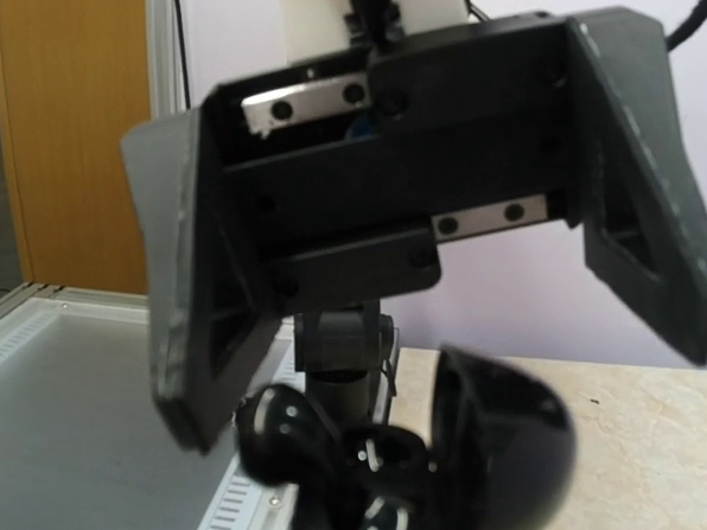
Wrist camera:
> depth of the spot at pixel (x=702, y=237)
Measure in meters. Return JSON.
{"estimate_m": 0.089}
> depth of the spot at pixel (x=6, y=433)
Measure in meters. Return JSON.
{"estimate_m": 0.545}
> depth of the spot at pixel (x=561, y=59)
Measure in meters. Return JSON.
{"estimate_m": 0.136}
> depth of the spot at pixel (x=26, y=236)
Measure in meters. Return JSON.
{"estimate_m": 1.168}
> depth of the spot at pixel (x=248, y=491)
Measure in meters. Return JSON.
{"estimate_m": 0.496}
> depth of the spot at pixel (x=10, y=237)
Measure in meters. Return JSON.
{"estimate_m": 2.737}
